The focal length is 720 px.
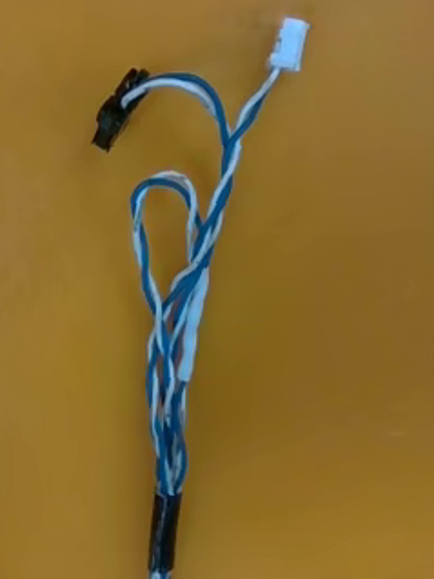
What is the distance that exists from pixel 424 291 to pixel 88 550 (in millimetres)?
92

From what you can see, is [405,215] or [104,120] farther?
[405,215]

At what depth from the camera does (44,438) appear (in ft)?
0.48

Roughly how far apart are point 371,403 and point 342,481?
1.9 cm

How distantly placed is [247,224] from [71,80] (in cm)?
4.1

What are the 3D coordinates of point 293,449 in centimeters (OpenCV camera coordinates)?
(1.6, 3.5, 15.4)

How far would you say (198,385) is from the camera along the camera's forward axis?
0.15 meters

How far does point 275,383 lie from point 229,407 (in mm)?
11

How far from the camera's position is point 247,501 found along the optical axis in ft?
0.51

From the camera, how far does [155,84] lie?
0.12 m

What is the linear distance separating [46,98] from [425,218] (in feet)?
0.25

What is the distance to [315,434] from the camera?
15.4cm

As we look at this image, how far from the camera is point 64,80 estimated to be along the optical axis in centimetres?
13.1

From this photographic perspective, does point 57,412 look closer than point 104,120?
No

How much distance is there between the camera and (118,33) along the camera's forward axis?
5.13 inches

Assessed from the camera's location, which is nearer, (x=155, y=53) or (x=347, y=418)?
(x=155, y=53)

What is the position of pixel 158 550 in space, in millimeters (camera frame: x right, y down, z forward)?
(-12, 57, 150)

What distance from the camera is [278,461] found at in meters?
0.15

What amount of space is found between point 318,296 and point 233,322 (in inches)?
0.69

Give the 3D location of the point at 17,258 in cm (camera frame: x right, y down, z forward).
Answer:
(-3.9, -0.6, 13.8)

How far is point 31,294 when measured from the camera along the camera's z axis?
14.0cm
